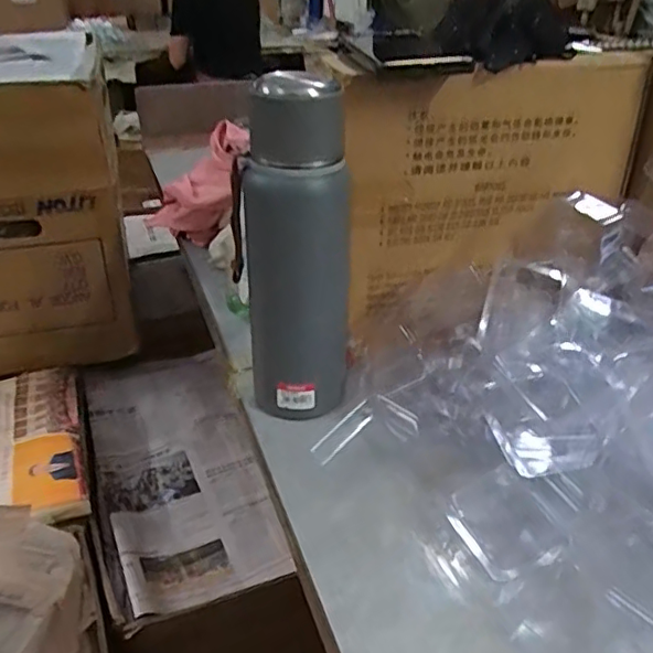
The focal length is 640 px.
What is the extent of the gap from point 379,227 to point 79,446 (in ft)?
2.10

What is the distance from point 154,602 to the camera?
0.80 metres

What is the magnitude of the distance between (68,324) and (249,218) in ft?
2.41

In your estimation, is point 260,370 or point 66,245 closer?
point 260,370

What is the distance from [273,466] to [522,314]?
0.806 ft

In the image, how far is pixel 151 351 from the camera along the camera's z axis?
4.176 ft

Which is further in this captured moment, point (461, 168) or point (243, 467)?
point (243, 467)

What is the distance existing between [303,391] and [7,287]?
728 millimetres

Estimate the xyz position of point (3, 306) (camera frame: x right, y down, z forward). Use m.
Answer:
(-0.542, -0.034, 1.069)

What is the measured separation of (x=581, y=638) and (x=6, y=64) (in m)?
1.19

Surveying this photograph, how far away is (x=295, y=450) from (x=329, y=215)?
0.19 metres

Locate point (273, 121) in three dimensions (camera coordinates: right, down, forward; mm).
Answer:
(-38, -145, 449)

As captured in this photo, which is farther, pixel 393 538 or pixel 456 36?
pixel 456 36

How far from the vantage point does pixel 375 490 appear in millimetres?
477

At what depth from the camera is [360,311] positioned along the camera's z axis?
2.053ft

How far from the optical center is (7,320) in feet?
3.56

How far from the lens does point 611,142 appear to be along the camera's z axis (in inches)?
22.98

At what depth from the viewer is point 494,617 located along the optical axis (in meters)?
0.39

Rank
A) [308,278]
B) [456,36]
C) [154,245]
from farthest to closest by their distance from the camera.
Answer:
[154,245]
[456,36]
[308,278]

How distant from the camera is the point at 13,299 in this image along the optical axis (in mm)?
1065

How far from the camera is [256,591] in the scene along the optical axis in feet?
2.67

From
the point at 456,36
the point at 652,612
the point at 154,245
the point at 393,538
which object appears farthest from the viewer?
the point at 154,245

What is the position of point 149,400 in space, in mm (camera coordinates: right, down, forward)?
(-327, 137, 1173)
